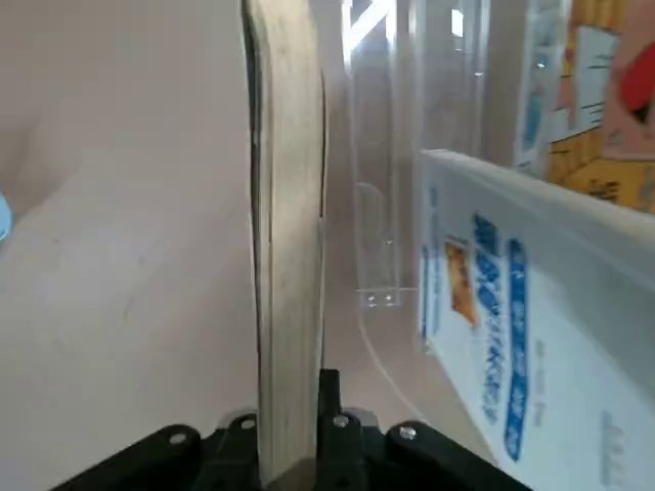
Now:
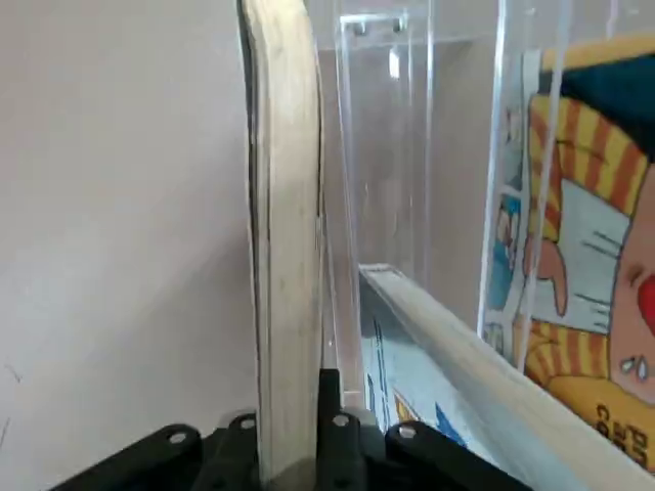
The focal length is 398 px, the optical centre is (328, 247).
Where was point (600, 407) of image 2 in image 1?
[592, 181]
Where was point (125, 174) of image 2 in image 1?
[227, 89]
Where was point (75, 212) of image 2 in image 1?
[186, 121]
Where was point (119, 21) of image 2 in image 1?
out of view
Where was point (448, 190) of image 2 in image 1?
[497, 105]
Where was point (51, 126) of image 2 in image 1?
[173, 48]
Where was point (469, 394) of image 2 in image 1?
[502, 197]
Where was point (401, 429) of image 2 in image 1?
on the gripper
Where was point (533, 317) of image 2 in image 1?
[553, 141]
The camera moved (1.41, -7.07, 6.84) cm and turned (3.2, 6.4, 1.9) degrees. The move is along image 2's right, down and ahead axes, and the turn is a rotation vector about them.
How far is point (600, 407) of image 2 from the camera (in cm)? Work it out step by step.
Same point in image 1: (592, 181)
Lens distortion: small
With the camera's turn undone = (592, 181) rotated by (-3.2, -6.4, -1.9) degrees = (529, 200)
Parallax in y = 200 - 407 = -207 px
Pixels from centre = 200 - 247 = -47 px
Depth = (focal length × move down - pixels from centre × move ahead) / parallax = (398 × (-7.07) - (-47) × 6.84) / (-207) = (-2813.86 - (-321.48)) / (-207) = -2492.38 / (-207) = 12.0 cm
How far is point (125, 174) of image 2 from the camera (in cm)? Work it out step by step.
Same point in image 1: (227, 89)
Lens distortion: small
With the camera's turn undone = (227, 89) rotated by (-3.2, -6.4, -1.9) degrees = (176, 113)
Parallax in y = 113 - 174 = -61 px
Pixels from centre = 113 - 247 = -134 px
Depth = (focal length × move down - pixels from centre × move ahead) / parallax = (398 × (-7.07) - (-134) × 6.84) / (-61) = (-2813.86 - (-916.56)) / (-61) = -1897.3 / (-61) = 31.1 cm
